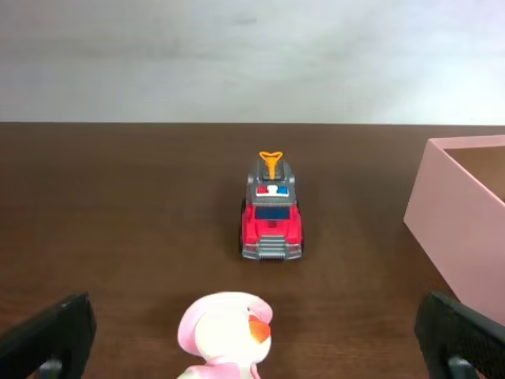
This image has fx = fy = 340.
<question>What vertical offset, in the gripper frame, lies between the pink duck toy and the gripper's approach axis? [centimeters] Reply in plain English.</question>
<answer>11.3 centimeters down in the tool frame.</answer>
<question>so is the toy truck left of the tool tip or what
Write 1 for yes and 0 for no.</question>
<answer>0</answer>
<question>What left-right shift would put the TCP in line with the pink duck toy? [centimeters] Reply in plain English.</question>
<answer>I'd say 2.1 centimeters left.</answer>
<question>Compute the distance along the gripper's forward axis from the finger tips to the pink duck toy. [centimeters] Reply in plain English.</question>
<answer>Close to 9.4 centimeters.</answer>
